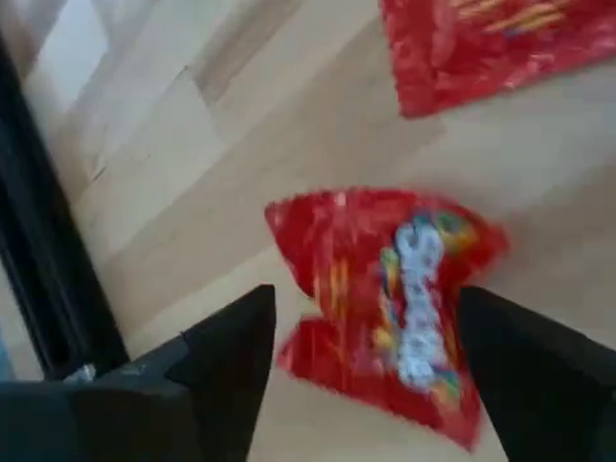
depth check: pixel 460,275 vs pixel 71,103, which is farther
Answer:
pixel 71,103
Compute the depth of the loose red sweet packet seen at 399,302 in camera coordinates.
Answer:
about 129 mm
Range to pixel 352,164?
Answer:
about 150 mm
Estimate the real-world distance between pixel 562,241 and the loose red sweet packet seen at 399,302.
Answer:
about 50 mm
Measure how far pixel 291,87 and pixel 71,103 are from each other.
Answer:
about 162 mm
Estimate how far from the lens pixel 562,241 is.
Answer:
about 116 mm
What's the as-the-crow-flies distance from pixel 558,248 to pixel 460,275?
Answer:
about 28 mm
